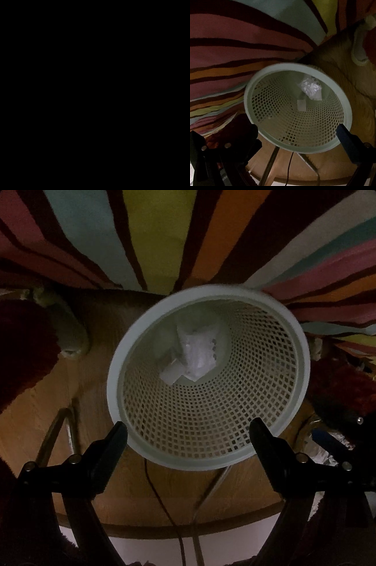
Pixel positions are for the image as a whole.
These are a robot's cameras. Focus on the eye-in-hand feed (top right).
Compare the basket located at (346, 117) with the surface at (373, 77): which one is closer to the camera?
It looks like the basket located at (346, 117) is nearer.
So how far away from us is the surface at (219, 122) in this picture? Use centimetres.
That's 30.8 cm.
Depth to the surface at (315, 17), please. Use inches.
3.4 in or so.
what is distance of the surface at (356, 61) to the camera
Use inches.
I'd say 10.8 in.
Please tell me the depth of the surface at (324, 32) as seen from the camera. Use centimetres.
The depth is 13.6 cm.
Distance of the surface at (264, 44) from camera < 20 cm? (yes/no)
yes
